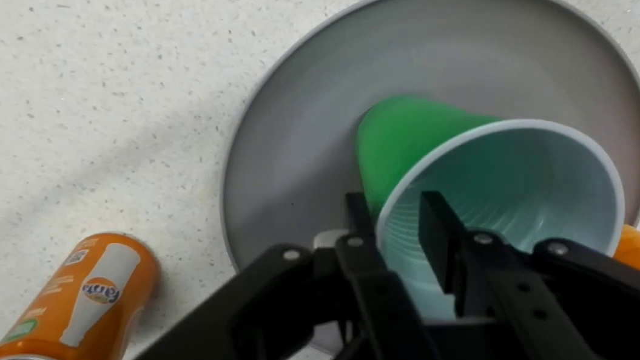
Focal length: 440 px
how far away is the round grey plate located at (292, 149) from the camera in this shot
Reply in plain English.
The round grey plate located at (292, 149) sits 10.6 inches from the camera.
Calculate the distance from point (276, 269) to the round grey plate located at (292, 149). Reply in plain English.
As the crow flies, point (276, 269) to the round grey plate located at (292, 149) is 6.3 inches.
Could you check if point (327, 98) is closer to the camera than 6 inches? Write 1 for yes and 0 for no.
0
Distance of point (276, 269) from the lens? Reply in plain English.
The camera is separated from point (276, 269) by 4.4 inches.
